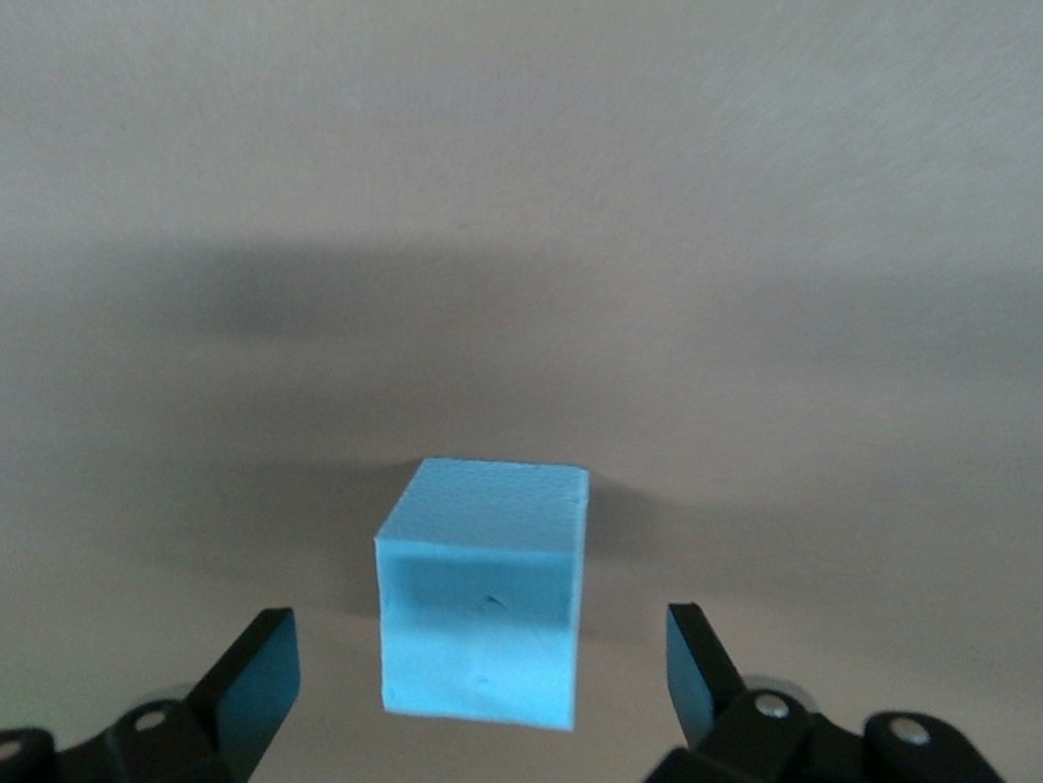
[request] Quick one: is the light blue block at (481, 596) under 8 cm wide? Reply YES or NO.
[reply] YES
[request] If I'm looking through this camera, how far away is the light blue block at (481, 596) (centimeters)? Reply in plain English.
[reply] The estimated depth of the light blue block at (481, 596) from the camera is 16.8 cm.
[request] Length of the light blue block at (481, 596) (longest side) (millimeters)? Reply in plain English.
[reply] In the real world, the longest dimension of the light blue block at (481, 596) is about 79 mm.
